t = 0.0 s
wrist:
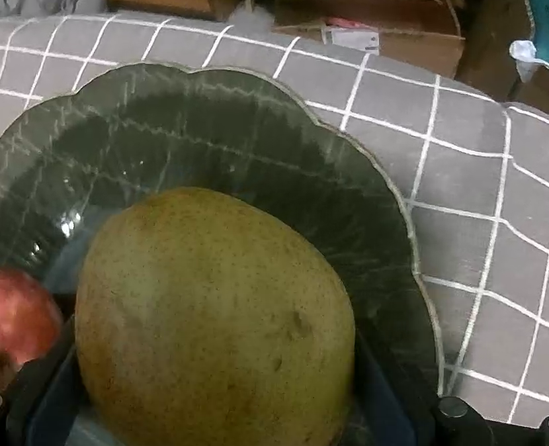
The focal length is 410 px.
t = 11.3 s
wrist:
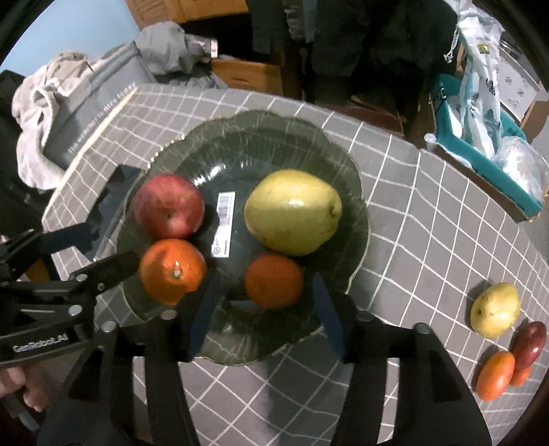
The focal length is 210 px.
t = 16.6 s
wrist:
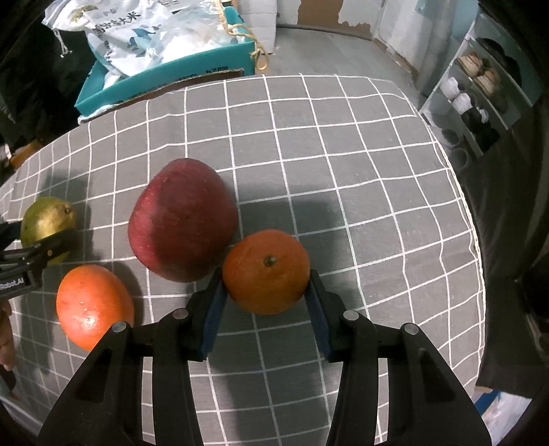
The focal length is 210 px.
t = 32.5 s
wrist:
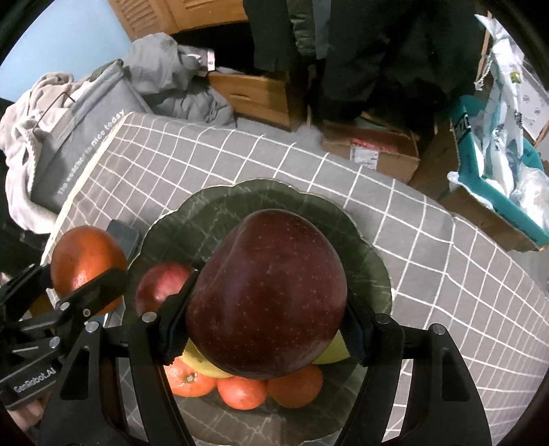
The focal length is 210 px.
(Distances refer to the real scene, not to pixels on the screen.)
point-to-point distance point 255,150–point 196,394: 256 mm
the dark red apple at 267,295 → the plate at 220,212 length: 162 mm
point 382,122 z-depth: 536 mm
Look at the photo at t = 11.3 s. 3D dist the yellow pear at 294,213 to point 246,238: 78 mm
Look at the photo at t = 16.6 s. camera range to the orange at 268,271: 89 mm
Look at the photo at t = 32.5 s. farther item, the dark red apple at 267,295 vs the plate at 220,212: the plate
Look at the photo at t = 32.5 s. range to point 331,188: 201 mm
